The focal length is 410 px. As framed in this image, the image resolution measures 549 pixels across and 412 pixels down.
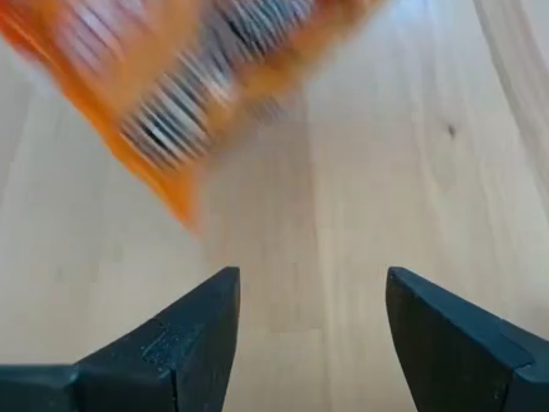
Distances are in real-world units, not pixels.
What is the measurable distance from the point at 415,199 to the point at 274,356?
8.6cm

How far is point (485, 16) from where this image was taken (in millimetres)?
215

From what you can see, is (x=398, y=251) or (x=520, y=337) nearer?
(x=520, y=337)

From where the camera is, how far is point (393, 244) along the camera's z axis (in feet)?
0.536

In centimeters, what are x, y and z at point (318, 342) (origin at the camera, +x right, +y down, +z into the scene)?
(1.6, 5.0, 14.9)

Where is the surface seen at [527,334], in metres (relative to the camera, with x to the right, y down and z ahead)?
(0.043, 0.022, 0.068)

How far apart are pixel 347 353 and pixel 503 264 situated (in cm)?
7.1

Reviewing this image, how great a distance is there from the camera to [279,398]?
141mm

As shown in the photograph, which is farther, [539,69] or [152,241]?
[539,69]

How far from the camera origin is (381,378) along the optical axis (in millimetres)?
142

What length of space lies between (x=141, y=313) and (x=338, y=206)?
9.0 centimetres

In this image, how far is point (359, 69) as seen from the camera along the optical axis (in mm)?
204

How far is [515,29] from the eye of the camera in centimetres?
21.1

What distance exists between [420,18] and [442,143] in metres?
0.080

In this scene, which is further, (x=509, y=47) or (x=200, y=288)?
(x=509, y=47)

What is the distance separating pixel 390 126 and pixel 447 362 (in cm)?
13.3

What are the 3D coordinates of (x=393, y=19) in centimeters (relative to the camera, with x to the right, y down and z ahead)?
(6.4, -10.0, 21.8)

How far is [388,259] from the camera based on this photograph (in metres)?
0.161

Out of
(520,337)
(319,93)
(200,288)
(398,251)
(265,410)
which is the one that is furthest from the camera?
(319,93)

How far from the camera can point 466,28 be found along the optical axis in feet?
0.697

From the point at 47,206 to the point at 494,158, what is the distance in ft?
0.652

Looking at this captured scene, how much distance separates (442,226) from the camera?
0.543ft

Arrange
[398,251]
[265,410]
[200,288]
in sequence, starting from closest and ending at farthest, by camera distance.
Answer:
[200,288]
[265,410]
[398,251]
